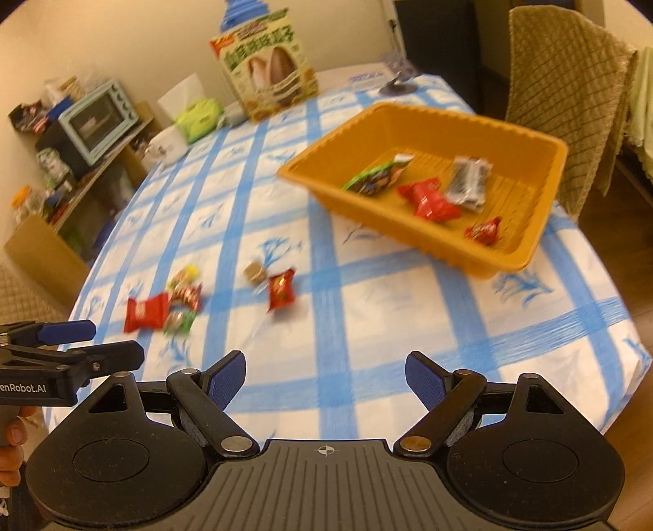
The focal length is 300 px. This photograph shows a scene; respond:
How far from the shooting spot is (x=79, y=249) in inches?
42.27

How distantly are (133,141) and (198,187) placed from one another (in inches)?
40.77

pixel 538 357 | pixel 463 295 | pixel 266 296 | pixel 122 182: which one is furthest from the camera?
pixel 122 182

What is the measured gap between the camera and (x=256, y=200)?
0.426 metres

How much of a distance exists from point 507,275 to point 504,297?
25mm

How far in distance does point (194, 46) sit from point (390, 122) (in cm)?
124.2

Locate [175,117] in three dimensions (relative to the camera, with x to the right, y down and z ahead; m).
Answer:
(-0.424, -0.468, 0.695)

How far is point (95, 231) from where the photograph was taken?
3.930ft

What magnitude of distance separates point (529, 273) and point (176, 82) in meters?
1.591

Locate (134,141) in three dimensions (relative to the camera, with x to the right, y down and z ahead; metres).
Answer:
(-0.930, -0.683, 1.153)

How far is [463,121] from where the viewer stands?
31.1cm

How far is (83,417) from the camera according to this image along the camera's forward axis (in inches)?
2.08

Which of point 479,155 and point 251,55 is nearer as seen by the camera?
point 479,155

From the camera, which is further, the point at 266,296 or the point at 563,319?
the point at 266,296

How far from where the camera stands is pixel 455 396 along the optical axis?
7.5 cm

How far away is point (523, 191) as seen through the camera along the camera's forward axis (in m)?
0.293

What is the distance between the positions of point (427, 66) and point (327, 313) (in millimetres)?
1032

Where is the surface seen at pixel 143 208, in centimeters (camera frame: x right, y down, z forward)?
(-40.5, -16.4, 57.6)

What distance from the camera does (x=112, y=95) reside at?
993 mm

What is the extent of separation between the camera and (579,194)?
1.845 ft

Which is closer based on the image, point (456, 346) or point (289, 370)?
point (456, 346)

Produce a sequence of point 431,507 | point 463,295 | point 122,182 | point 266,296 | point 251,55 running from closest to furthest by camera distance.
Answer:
point 431,507
point 463,295
point 266,296
point 251,55
point 122,182

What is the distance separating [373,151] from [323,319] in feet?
0.840
